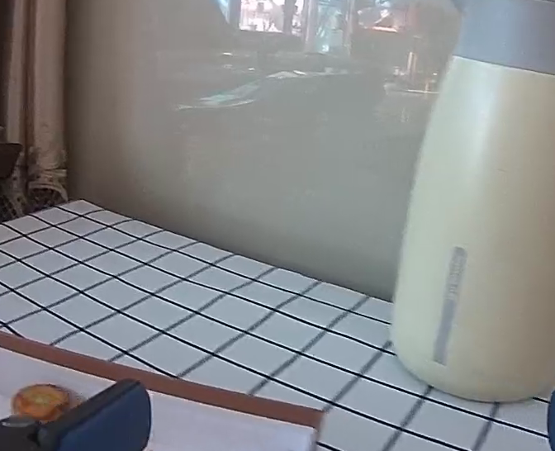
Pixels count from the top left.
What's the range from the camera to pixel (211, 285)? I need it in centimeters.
52.6 cm
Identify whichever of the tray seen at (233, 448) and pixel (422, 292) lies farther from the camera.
pixel (422, 292)
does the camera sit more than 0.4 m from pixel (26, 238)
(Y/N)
Y
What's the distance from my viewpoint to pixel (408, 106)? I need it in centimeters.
51.0 cm
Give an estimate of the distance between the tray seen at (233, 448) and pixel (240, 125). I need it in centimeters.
37.1 cm
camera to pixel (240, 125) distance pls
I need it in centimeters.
61.0 cm
